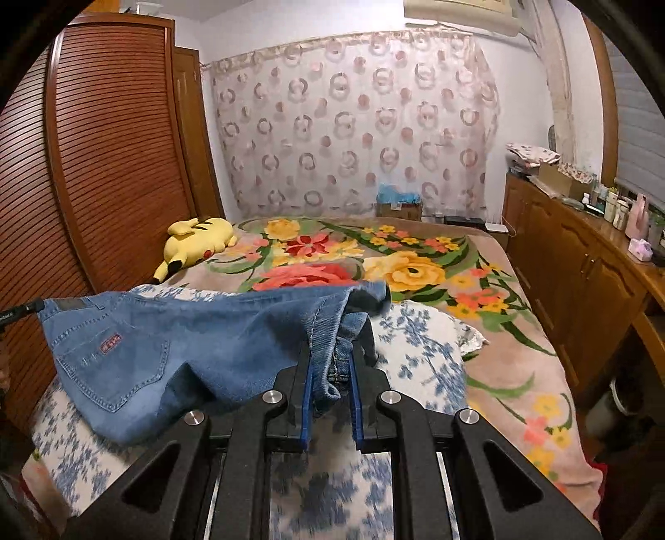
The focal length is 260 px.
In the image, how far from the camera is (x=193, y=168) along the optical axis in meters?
1.163

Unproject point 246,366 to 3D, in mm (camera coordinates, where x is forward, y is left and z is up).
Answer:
(130, 45, -44)

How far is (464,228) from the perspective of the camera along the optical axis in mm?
1204

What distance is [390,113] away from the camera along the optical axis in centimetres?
150.2

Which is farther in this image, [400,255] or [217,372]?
[400,255]

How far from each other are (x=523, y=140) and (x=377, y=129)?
1156 millimetres

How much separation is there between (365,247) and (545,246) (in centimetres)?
109.2

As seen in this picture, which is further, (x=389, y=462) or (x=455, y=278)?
(x=455, y=278)

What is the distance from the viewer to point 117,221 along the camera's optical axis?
743mm

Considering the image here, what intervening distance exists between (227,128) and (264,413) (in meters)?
2.318

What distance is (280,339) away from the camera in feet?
0.451

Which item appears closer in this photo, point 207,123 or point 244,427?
point 244,427

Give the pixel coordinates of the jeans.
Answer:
(200, 353)

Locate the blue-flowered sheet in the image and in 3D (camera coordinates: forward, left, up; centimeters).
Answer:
(420, 353), at (28.9, -10.9, -8.3)

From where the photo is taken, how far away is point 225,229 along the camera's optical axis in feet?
3.854

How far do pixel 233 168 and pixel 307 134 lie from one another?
721mm

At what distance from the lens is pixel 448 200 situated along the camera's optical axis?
1718mm

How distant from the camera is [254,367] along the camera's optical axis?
0.129 metres

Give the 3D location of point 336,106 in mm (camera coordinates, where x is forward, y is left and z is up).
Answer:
(1546, -47, 1290)
